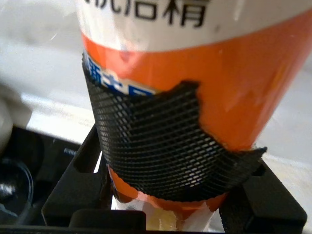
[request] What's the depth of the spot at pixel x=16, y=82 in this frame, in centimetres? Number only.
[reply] 48.4
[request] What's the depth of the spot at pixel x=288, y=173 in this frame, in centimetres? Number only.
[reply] 45.9
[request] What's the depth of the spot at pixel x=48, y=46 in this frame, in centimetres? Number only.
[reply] 37.6
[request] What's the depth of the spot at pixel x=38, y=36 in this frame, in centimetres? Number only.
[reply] 36.3
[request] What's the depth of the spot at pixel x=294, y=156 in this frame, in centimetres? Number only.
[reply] 42.3
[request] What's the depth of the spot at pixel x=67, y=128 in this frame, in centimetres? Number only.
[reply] 52.8
